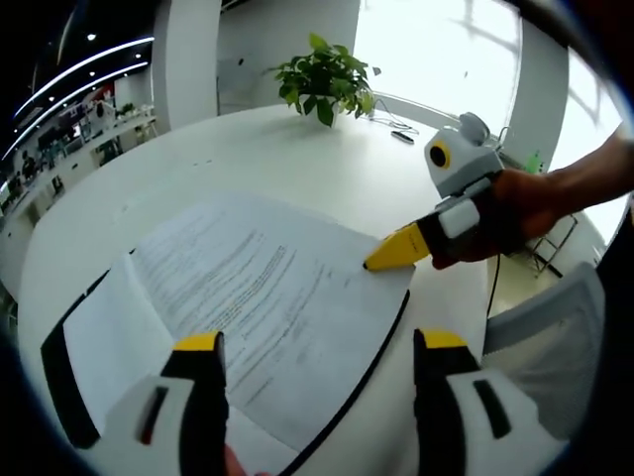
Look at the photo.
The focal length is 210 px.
Measured from the camera, the spot at (456, 294) is 21.6 cm away.
Along the camera's viewing axis, the spot at (444, 153) is 16.8 cm out.
The distance between the camera and the spot at (292, 154) comes out to 47.1 cm.
The camera is separated from the spot at (331, 145) by 55.0 cm.
